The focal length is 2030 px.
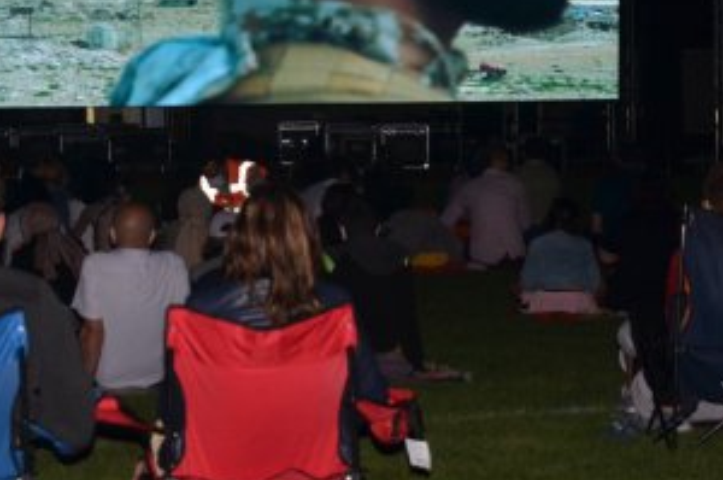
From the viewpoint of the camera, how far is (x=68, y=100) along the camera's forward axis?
73.0 feet

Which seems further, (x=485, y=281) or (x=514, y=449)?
(x=485, y=281)

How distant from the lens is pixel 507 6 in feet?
74.0

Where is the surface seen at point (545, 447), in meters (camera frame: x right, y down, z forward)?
(0.81, 0.91, 9.07)

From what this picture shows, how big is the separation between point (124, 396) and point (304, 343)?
4.72m

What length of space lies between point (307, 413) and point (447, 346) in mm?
6818

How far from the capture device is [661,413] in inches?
350

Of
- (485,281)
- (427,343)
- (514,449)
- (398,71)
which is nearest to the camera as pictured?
(514,449)

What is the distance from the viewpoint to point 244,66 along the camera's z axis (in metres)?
22.2

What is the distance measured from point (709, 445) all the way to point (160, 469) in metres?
3.90

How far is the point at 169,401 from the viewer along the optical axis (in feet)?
18.6

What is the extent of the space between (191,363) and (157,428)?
0.38m

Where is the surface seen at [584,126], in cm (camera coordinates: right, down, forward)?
(319, -162, 2923)

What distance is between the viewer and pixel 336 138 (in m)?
26.5

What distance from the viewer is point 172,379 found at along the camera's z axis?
223 inches

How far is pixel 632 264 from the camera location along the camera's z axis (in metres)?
9.16

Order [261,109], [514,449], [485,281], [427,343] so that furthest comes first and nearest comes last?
[261,109]
[485,281]
[427,343]
[514,449]

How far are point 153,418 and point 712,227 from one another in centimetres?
303

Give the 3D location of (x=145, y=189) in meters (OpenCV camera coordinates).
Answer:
(-2.53, -0.59, 23.82)

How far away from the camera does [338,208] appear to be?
11.5 meters

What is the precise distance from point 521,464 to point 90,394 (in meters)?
3.05

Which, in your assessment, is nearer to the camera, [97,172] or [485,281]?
[97,172]

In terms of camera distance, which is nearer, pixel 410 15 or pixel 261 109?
pixel 410 15
